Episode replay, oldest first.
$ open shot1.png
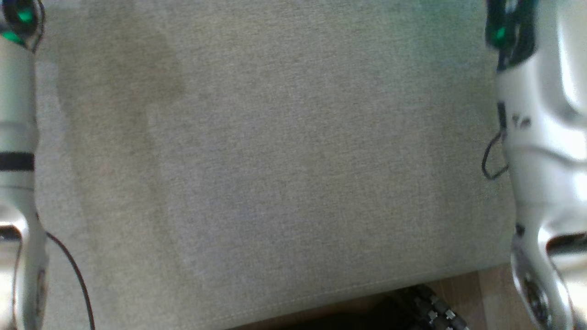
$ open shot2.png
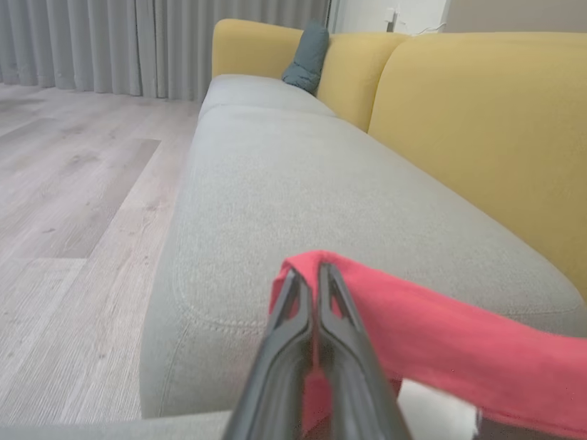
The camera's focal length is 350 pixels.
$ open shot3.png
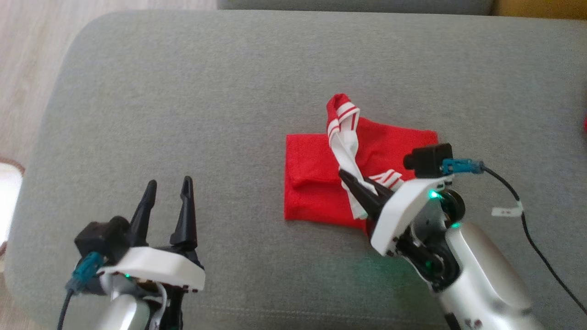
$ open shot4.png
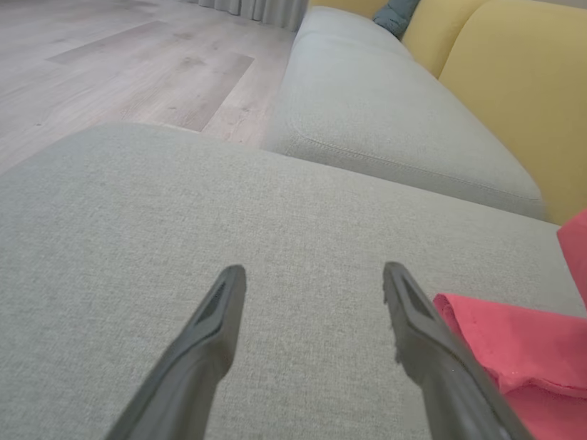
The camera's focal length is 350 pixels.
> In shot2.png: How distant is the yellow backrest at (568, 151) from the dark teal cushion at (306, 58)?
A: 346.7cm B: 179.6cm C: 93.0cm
B: 179.6cm
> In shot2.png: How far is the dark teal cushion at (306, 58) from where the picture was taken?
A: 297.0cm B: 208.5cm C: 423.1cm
B: 208.5cm
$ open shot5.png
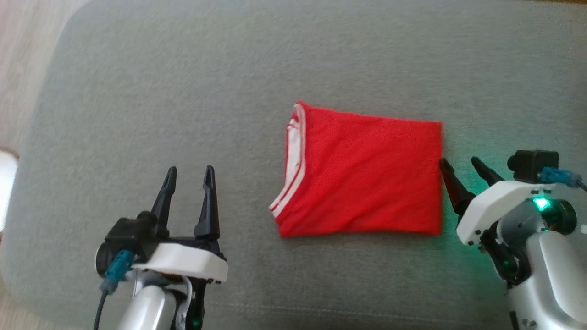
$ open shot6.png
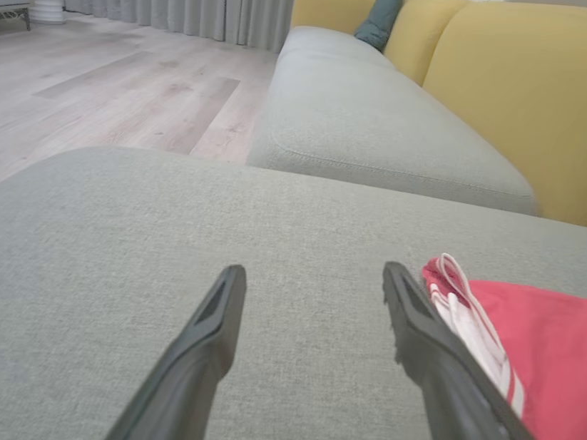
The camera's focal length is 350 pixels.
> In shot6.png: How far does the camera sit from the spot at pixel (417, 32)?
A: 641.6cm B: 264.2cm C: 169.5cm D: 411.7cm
C: 169.5cm
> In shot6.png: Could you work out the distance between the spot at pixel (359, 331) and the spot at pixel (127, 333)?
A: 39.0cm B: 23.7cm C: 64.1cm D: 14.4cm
D: 14.4cm
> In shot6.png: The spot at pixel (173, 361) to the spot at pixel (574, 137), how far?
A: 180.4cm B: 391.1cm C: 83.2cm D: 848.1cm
C: 83.2cm
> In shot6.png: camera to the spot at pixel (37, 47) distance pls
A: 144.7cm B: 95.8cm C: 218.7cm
C: 218.7cm
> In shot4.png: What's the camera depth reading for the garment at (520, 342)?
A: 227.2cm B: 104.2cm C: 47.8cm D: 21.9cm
D: 21.9cm
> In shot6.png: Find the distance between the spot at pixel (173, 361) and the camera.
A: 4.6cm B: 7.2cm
B: 7.2cm
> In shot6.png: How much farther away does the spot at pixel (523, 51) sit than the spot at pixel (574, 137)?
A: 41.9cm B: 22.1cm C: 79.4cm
B: 22.1cm
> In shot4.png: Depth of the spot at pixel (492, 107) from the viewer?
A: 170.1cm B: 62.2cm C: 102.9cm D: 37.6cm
C: 102.9cm
